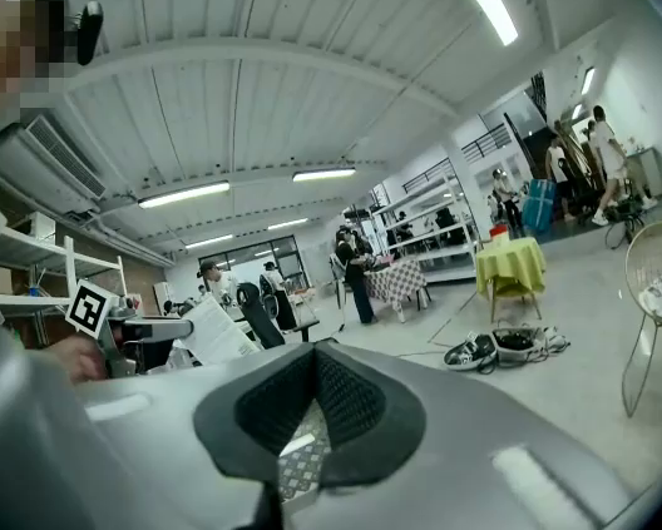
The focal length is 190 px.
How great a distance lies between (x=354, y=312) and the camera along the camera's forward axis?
12.453ft

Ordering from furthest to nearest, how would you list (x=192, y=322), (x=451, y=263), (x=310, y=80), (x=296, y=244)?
(x=296, y=244), (x=451, y=263), (x=310, y=80), (x=192, y=322)

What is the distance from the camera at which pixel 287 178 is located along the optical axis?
2.88 meters

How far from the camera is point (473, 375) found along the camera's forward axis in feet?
3.74

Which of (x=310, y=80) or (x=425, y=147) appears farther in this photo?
(x=425, y=147)

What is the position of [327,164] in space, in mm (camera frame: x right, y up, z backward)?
(-40, 1870, -3233)

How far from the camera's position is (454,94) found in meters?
1.96

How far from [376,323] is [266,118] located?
3.17 m

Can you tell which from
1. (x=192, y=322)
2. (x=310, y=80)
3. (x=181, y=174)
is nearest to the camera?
(x=192, y=322)

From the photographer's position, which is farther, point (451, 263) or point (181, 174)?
point (451, 263)

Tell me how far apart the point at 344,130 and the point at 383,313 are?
9.826 feet

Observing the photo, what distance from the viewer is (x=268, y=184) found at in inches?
126.71

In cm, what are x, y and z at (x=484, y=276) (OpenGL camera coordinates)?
(139.7, -12.5, -148.0)

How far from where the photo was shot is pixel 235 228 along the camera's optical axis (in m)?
4.09

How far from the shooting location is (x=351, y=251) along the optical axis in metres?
2.72

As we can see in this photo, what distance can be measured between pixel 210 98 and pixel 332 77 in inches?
48.79

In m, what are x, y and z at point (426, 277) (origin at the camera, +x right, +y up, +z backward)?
(1.928, -0.271, -3.622)

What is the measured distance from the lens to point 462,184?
9.173ft

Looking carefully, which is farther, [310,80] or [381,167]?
[381,167]

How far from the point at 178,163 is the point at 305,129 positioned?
5.647 ft

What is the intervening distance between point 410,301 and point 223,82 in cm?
390.5

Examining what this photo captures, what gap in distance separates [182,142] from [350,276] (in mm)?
2789

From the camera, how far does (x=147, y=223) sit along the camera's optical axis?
8.485 ft
